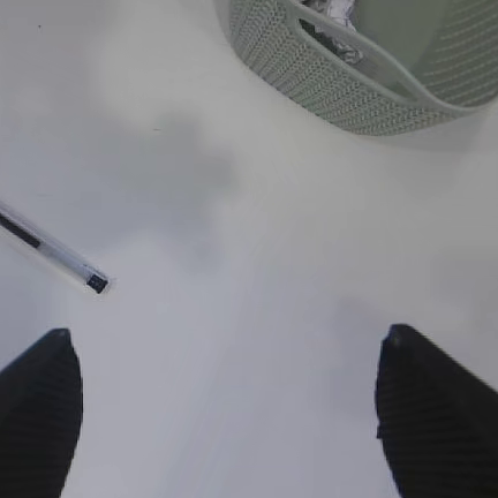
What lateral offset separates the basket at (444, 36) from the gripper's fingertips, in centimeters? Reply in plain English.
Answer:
I need to move sideways to line up with the basket, and the move is 15.0 centimeters to the right.
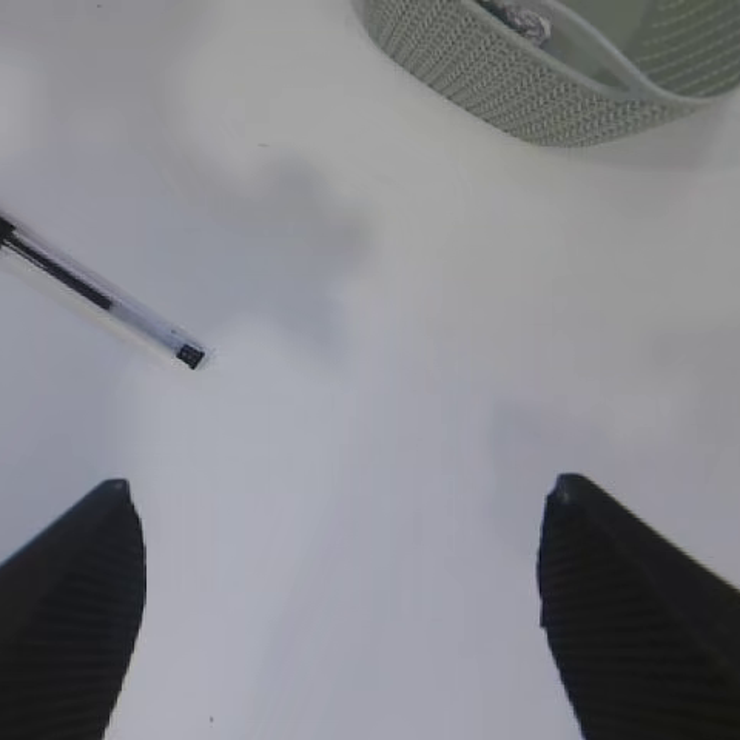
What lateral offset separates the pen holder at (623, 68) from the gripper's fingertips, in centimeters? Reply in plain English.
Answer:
I need to move sideways to line up with the pen holder, and the move is 9.6 centimeters to the right.
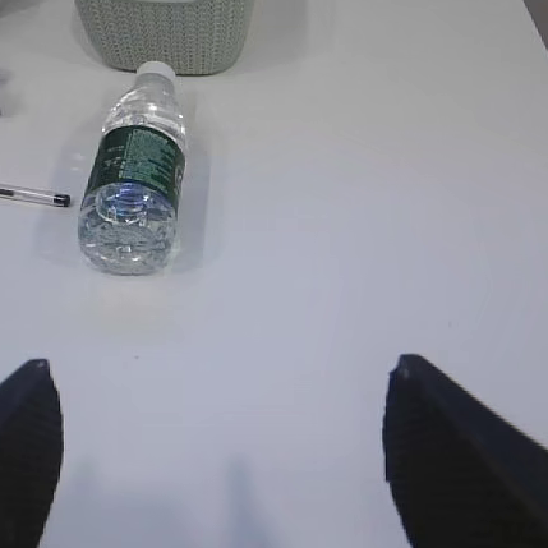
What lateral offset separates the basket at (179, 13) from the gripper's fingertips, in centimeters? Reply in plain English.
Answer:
I need to move sideways to line up with the basket at (179, 13), and the move is 2.3 centimeters to the left.
